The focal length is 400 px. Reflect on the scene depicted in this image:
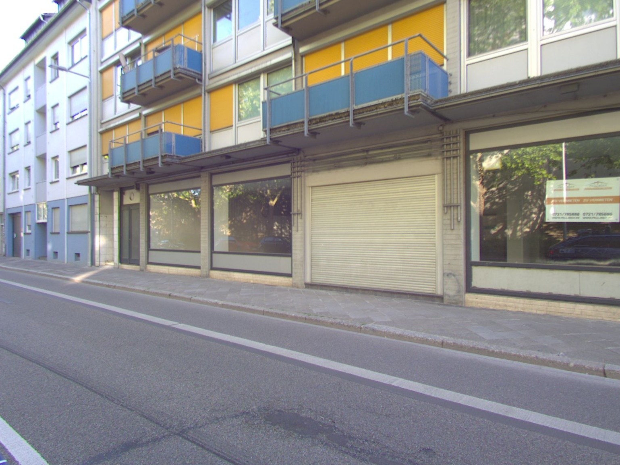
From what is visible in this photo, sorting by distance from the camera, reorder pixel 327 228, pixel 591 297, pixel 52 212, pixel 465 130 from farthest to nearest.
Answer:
1. pixel 52 212
2. pixel 327 228
3. pixel 465 130
4. pixel 591 297

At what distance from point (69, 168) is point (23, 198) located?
764 centimetres

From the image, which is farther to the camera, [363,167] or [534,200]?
[534,200]

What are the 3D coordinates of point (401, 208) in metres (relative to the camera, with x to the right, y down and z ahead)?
(1.97, -0.50, 8.89)

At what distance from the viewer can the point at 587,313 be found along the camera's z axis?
6863 mm

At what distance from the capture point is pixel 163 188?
48.3 feet

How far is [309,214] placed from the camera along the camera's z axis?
1045 cm

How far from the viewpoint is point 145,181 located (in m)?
15.2

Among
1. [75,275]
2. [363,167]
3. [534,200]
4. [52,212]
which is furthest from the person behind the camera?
[52,212]

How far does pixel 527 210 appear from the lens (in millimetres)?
12322

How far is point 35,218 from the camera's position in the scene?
2359 cm

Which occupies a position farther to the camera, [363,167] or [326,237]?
[326,237]

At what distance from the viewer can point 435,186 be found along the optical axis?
8.46 metres

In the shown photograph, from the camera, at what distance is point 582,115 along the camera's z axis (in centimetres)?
690

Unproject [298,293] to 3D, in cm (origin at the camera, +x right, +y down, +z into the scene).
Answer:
(-29, 144, 976)

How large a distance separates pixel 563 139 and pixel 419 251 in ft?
10.4

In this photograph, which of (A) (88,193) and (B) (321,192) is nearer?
(B) (321,192)

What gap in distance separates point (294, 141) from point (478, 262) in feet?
15.5

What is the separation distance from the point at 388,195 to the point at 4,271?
65.1 feet

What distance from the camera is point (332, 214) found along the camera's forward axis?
1002 centimetres

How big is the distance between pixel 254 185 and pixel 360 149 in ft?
14.6

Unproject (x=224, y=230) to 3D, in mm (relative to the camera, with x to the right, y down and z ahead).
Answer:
(-2883, -72, 13343)

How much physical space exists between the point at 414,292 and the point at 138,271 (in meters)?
11.5
